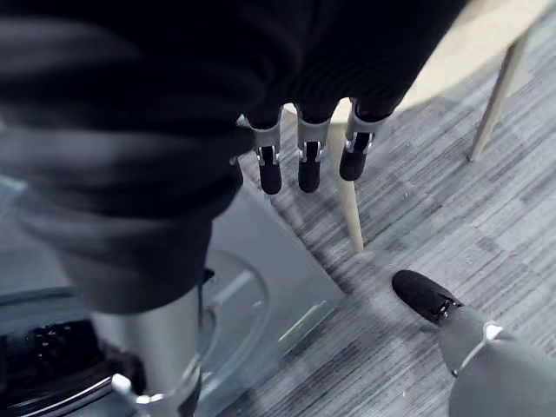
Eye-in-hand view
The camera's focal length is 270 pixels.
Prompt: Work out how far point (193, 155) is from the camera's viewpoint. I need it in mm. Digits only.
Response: 56

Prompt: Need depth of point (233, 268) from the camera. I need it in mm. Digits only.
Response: 285

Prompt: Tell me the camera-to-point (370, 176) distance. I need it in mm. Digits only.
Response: 698

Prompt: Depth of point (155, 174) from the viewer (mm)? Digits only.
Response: 55

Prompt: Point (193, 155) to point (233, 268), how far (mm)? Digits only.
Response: 238

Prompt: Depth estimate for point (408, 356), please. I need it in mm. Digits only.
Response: 538

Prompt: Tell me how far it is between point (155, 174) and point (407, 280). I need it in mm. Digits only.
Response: 606

